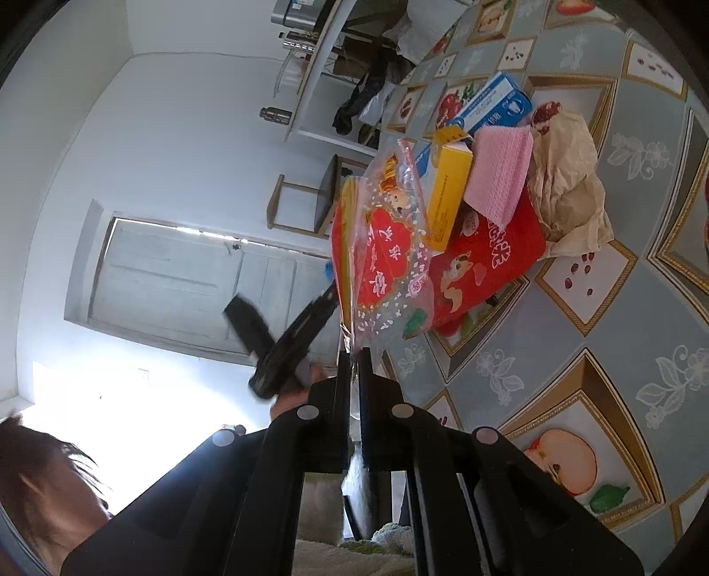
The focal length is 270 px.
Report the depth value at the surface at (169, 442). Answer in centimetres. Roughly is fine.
125 cm
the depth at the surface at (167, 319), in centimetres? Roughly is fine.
158 cm
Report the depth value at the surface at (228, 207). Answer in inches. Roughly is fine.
64 in
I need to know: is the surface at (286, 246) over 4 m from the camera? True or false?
False
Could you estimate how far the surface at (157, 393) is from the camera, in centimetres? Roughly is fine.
128 cm
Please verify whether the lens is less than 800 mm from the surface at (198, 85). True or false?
False
